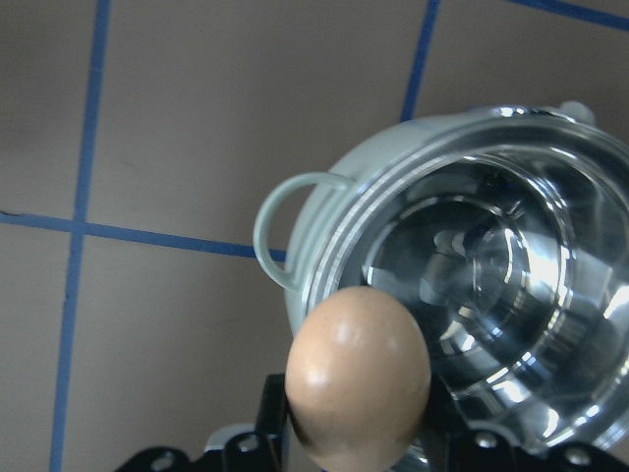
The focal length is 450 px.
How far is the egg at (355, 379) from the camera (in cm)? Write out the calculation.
True size ≈ 4.6 cm
Endpoints: (285, 379), (429, 379)
Size in the image = 429 − 285 = 144 px
Distance = focal length × true size ÷ size in the image = 450 × 4.6 ÷ 144 = 14.4 cm
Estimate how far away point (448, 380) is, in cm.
35.5
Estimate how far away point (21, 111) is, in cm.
34.3
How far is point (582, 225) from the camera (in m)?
0.32
